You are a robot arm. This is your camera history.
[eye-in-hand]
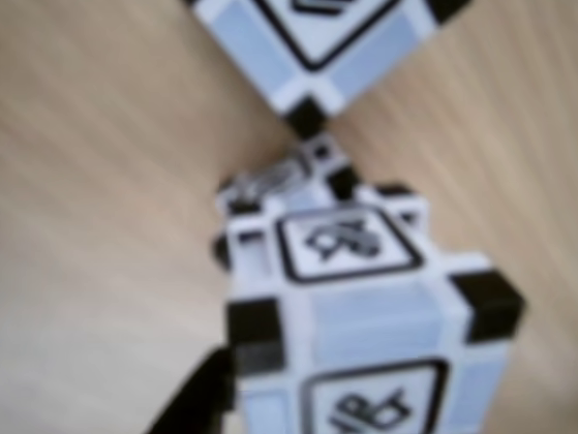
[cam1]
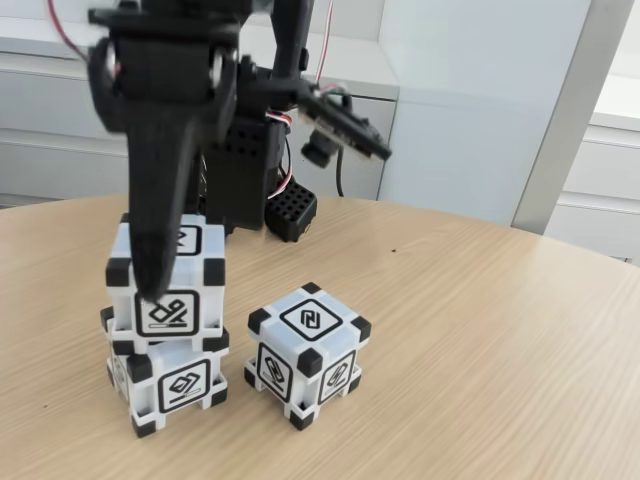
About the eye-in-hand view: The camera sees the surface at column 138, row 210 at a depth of 0.175 m.
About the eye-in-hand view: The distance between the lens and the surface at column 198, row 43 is 0.148 m.
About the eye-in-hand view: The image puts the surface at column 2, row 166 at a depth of 0.161 m.
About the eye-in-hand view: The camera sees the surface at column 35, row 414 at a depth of 0.232 m.
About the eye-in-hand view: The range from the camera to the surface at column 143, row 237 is 0.182 m.
